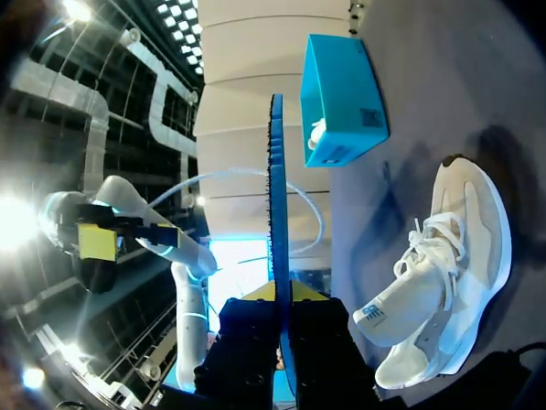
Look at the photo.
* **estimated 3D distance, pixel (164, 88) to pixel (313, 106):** 267.0 in.
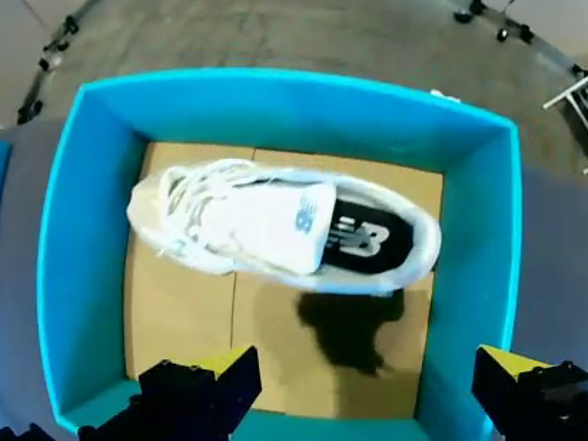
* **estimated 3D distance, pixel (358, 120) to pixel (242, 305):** 8.3 in.
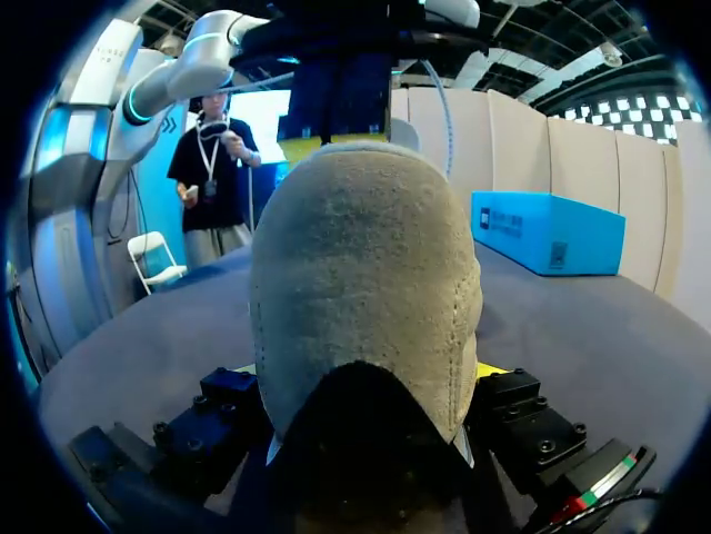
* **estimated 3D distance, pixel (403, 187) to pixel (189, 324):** 9.8 in.
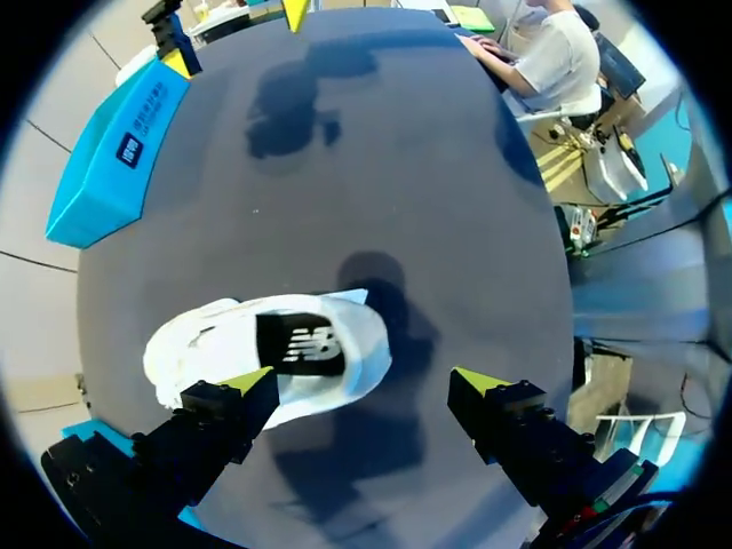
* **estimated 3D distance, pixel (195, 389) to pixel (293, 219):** 8.8 in.
